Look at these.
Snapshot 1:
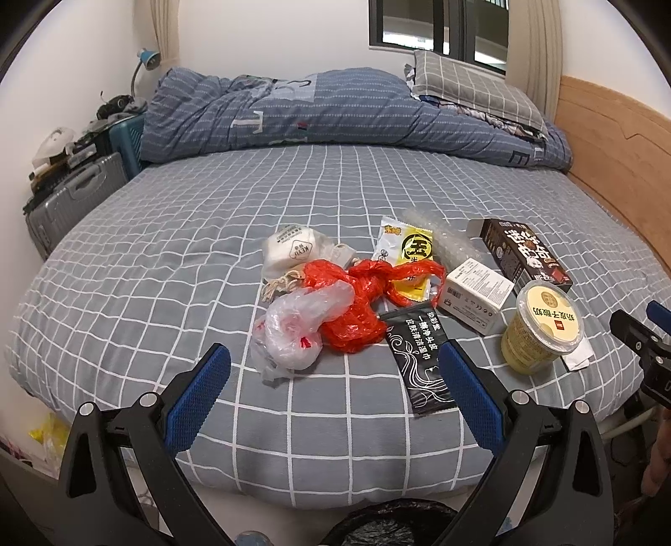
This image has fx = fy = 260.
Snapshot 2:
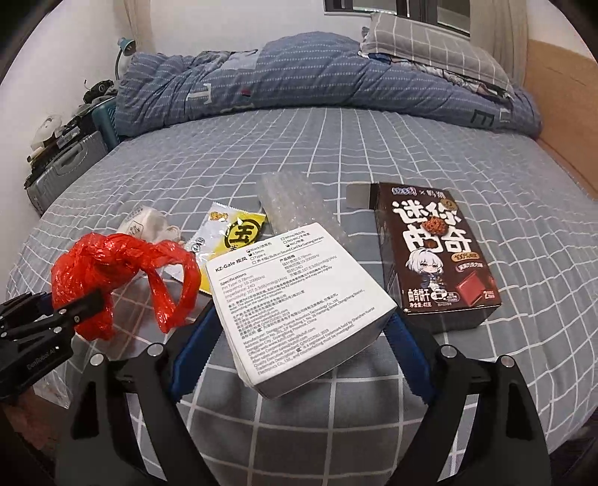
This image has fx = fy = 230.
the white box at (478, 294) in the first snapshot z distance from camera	23 cm
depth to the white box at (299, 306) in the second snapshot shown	9 cm
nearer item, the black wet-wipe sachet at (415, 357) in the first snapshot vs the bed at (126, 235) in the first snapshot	the black wet-wipe sachet
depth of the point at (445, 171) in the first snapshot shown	69 cm
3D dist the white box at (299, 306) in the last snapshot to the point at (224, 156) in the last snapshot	44 cm
